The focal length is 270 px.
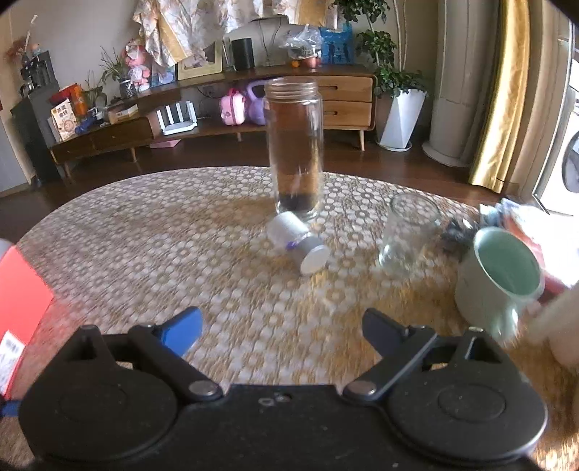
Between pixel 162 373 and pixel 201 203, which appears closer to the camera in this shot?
pixel 162 373

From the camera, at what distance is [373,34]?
3.549ft

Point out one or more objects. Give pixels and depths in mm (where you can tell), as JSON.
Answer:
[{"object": "drinking glass", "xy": [408, 232]}, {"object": "pale green mug", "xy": [499, 275], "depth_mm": 215}, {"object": "small white bottle", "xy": [296, 241], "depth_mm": 276}, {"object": "tall glass jar", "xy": [294, 145]}]

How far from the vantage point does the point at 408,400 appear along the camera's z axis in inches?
1.92

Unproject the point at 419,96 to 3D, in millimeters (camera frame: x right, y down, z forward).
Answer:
(758, -841, 1202)

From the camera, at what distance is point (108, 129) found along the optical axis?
1456mm

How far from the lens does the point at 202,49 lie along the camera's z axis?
4.311 ft

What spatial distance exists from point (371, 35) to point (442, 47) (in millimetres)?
407

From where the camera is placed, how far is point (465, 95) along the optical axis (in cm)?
101.2

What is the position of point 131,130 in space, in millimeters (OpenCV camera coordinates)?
(-1034, -786, 1478)

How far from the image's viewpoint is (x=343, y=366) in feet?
0.714

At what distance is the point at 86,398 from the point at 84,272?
1.225 feet

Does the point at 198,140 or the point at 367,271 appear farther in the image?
the point at 198,140

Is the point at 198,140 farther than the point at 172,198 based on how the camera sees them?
Yes

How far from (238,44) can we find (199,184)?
1.403m

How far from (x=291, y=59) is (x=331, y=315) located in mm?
1532

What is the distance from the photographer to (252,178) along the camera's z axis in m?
0.440

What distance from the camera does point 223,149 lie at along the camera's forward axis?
1630 millimetres
